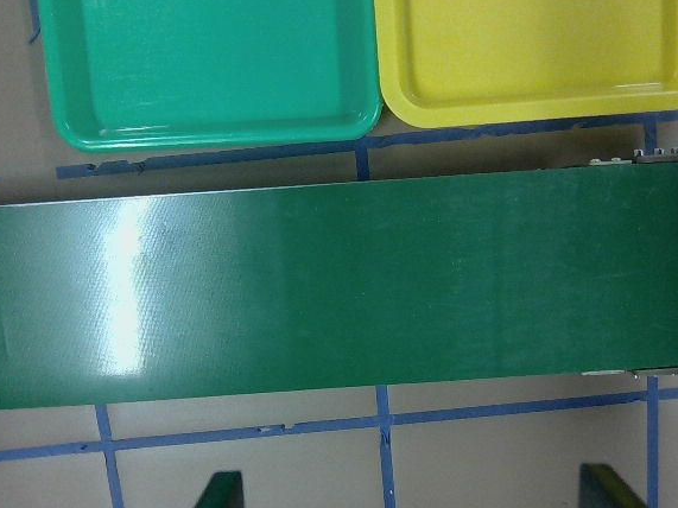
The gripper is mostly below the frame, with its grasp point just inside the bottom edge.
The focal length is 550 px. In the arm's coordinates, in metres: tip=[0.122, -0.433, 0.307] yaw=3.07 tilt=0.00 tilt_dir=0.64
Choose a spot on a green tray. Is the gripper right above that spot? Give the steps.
Green tray: at (149, 72)
Going straight down, the gripper lands at: (385, 330)
Offset right in the image ~ -0.183 m
Offset up in the image ~ 0.200 m
Image right, in the arm's axes = (cos(yaw), sin(yaw)) = (cos(3.07), sin(3.07)) = (-0.997, 0.072)
Image up, in the arm's axes = (-sin(yaw), cos(yaw)) = (-0.072, -0.997)
Move = offset right * image right + offset up * image up = -0.183 * (-0.997, 0.072) + 0.200 * (-0.072, -0.997) = (0.168, -0.213) m
Goal = tip + move = (0.122, -0.433) + (0.168, -0.213) = (0.290, -0.646) m
Length of the move = sqrt(0.168**2 + (-0.213)**2) = 0.271 m
Lined up (within 0.02 m)? 0.271 >= 0.02, so no
